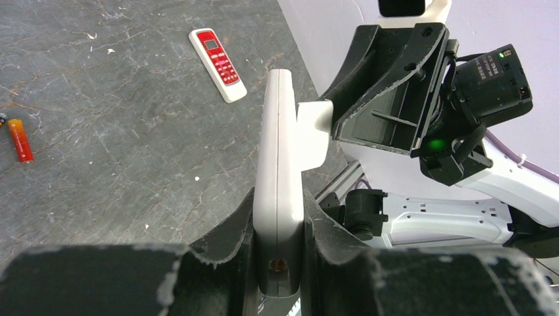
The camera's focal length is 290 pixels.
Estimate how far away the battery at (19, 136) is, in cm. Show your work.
Physical size: about 4.4 cm
Edges: (13, 119), (28, 162)
Size in the image = sqrt((28 - 13)^2 + (162 - 119)^2) = 46 px
Distance from the camera = focal length * physical size / size in the image = 290 * 4.4 / 46 = 27.7 cm
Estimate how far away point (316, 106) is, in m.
0.193
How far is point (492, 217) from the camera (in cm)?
45.2
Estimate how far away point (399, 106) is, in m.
0.221
